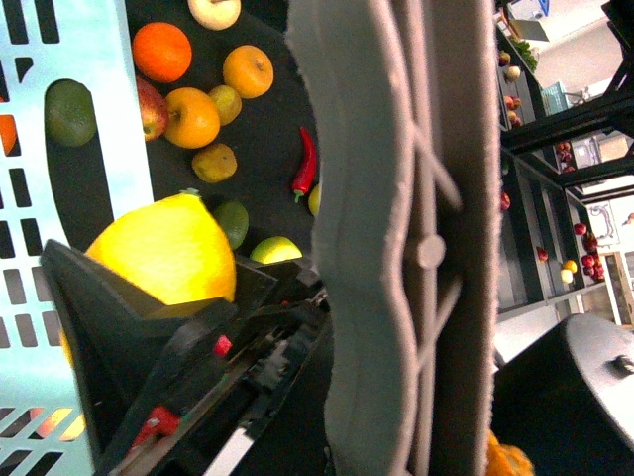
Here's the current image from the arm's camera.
The depth of the spot at pixel (256, 131) is 680 mm.
In this image, the depth of the spot at pixel (257, 133) is roughly 681 mm.
The distance separating the spot at pixel (258, 201) and the spot at pixel (151, 29) is roughly 280 mm.
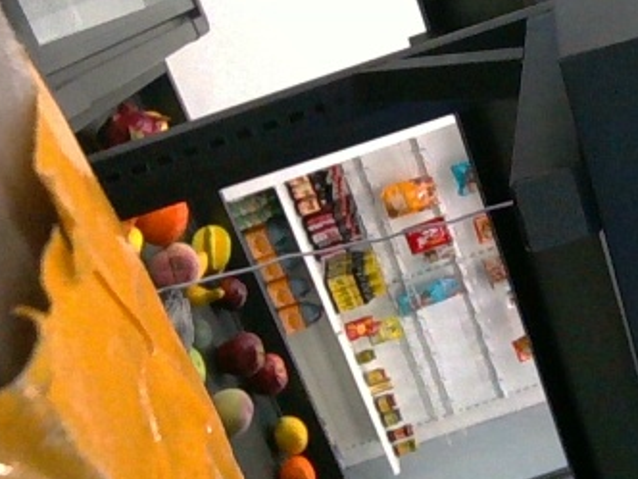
The depth of the spot at pixel (585, 227) is 301 mm.
In this image, the depth of the spot at pixel (4, 424) is roughly 78 mm.
The distance separating the spot at pixel (585, 227) and the spot at pixel (564, 154) is roughly 32 mm.
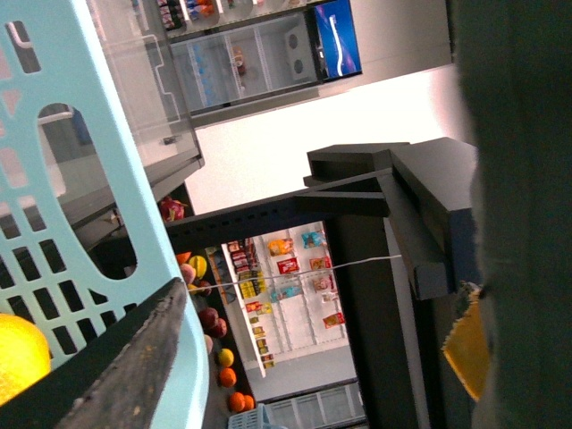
The depth of the spot at pixel (238, 231) is 715 mm.
In this image, the depth of the spot at pixel (37, 257) is roughly 208 mm.
The distance separating the spot at pixel (467, 332) and the spot at pixel (524, 63) is roughly 66 mm.
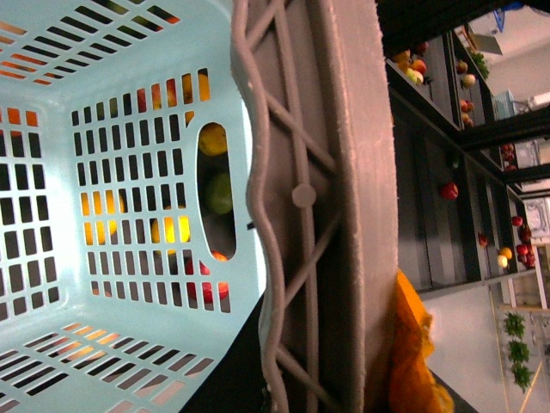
The depth of the spot at pixel (295, 203) is 71 mm.
In this image, the depth of the spot at pixel (73, 162) is roughly 316 mm.
The distance separating the spot at pixel (43, 61) and the spot at pixel (295, 203) is roughly 288 mm.
